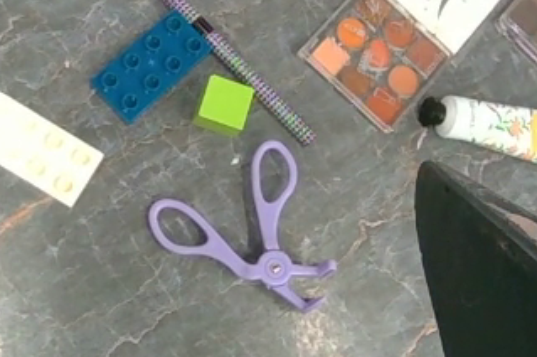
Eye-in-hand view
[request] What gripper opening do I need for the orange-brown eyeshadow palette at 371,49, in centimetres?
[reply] About 6.7 cm.
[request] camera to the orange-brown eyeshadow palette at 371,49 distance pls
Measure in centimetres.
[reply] About 42.5 cm.
